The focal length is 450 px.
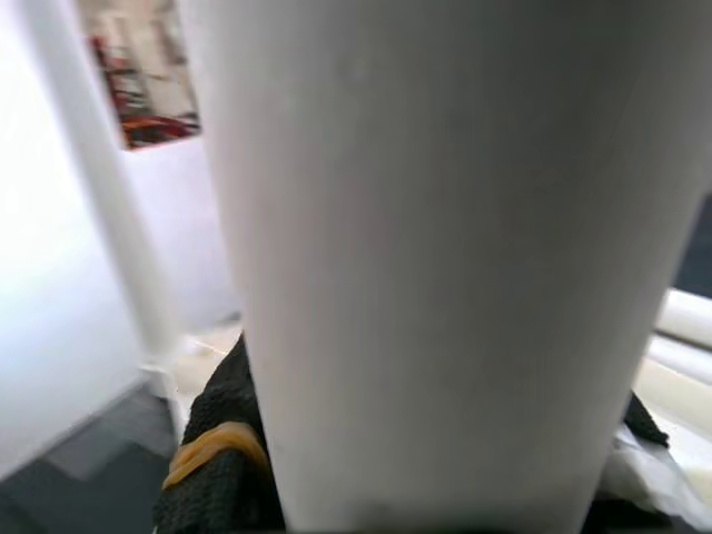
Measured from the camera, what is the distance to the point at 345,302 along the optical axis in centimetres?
5.1

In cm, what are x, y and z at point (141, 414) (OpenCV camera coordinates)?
(-17.7, 12.7, 38.0)

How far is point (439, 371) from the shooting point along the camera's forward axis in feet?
0.171

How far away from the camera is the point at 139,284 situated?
349 millimetres

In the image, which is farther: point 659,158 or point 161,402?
point 161,402

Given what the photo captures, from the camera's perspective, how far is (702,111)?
1.69 inches

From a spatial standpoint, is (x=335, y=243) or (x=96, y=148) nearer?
(x=335, y=243)

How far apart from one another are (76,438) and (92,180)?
0.682 feet

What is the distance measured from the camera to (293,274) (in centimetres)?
5.3

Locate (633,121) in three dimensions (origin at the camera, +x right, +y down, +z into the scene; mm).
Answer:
(26, -13, 41)

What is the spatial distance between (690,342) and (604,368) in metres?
0.349

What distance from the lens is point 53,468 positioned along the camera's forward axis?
33.5 centimetres

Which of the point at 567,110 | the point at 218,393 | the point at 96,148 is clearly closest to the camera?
the point at 567,110

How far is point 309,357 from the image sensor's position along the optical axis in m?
0.056

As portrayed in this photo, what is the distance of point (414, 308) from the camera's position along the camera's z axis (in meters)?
0.049

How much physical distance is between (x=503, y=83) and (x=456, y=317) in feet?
0.078

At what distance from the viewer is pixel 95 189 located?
1.049ft

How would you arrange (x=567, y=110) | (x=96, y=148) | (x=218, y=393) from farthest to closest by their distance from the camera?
(x=96, y=148)
(x=218, y=393)
(x=567, y=110)

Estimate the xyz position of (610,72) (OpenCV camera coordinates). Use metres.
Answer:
(0.022, -0.016, 0.039)

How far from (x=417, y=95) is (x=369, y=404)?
36 millimetres

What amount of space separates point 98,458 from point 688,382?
428mm

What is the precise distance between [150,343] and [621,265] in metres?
0.382

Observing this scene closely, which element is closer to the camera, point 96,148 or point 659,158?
point 659,158
